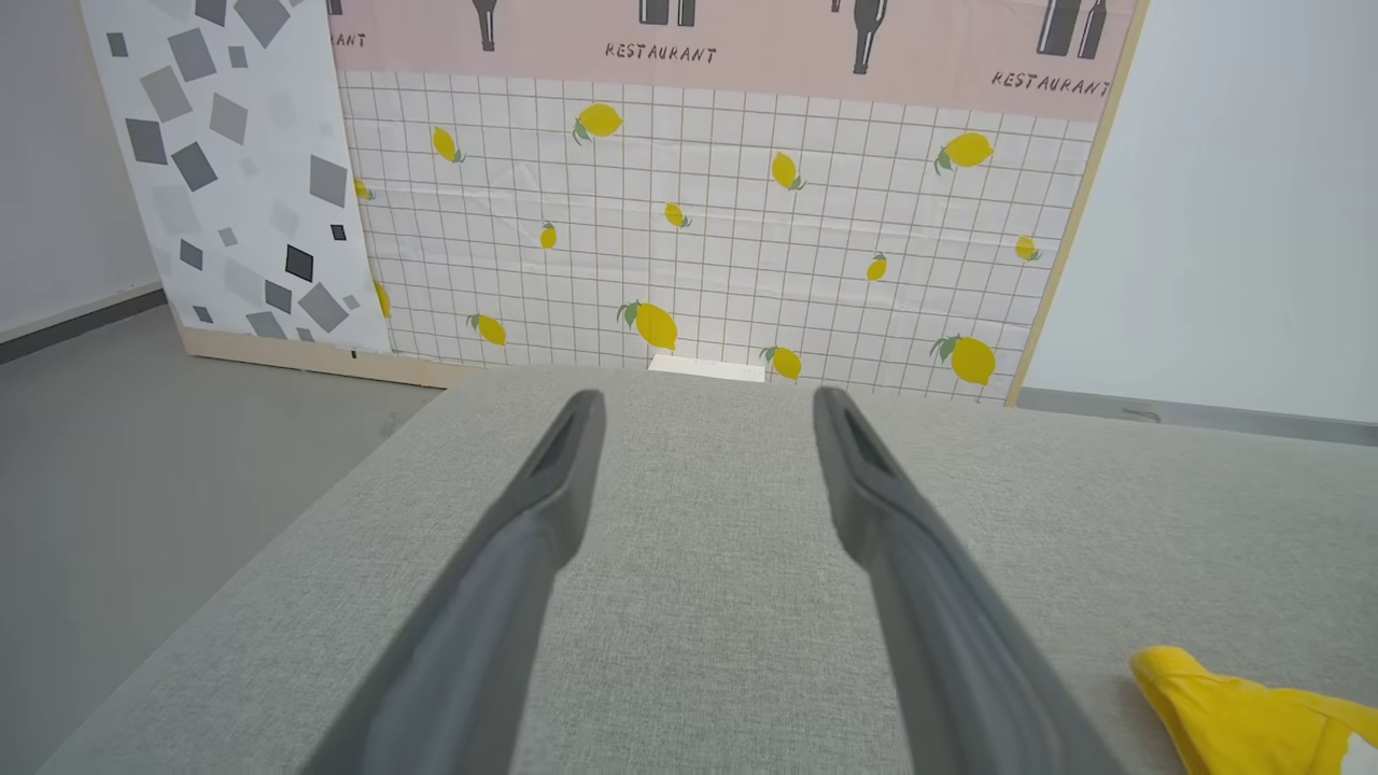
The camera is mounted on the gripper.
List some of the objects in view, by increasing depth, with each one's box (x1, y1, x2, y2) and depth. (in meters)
- white rectangular object: [82, 0, 391, 352], 0.908 m
- white rectangular object: [648, 354, 765, 382], 0.983 m

